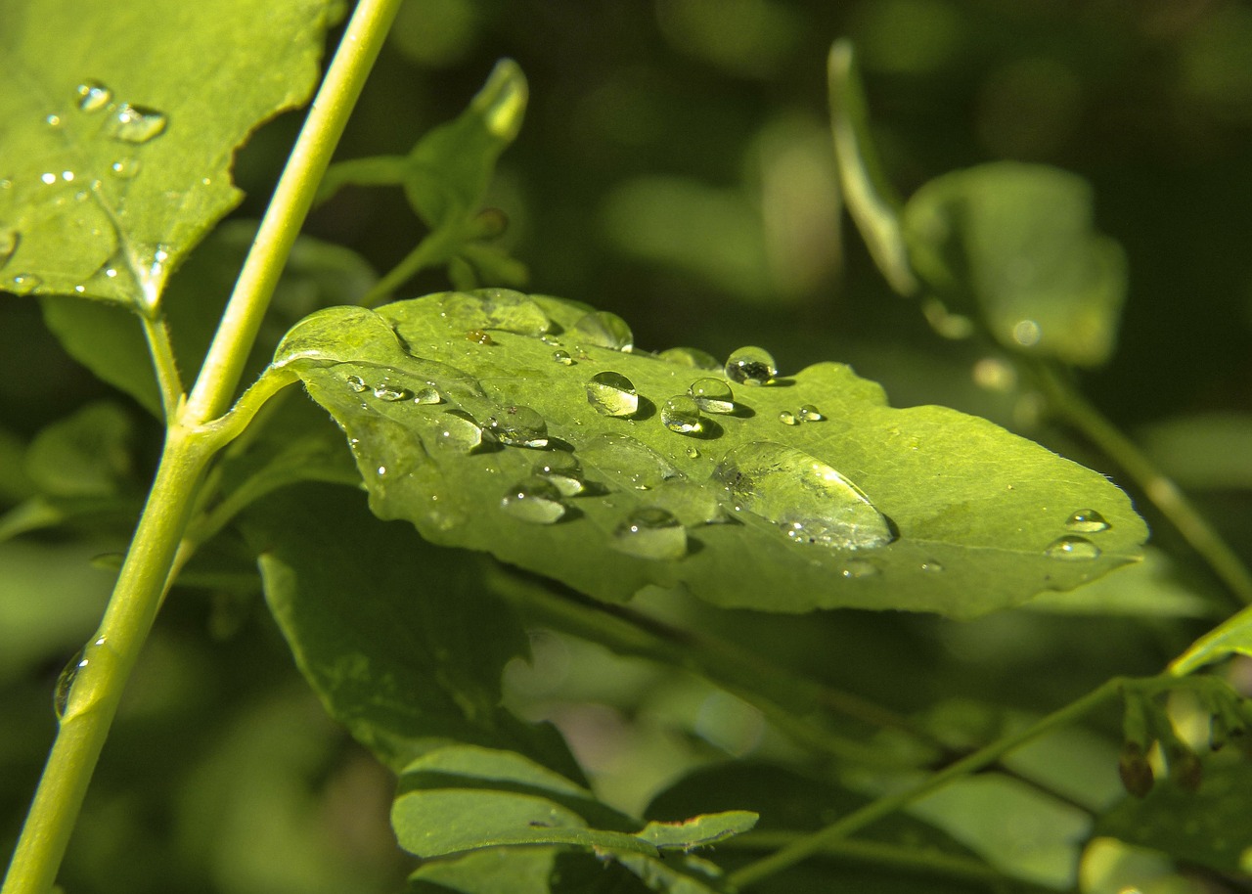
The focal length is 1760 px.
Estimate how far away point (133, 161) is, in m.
0.107
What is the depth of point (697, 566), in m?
0.086
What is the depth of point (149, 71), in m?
0.109
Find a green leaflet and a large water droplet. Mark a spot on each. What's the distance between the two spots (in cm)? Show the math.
Green leaflet: at (695, 477), depth ≈ 9.0 cm
Large water droplet: at (801, 496), depth ≈ 9.0 cm
Difference across the image ≈ 0.5 cm
Depth difference = 9.0 - 9.0 = 0.0 cm
Straight-line distance = sqrt(difference across the image^2 + depth difference^2) = sqrt(0.5^2 + 0.0^2) = 0.5 cm
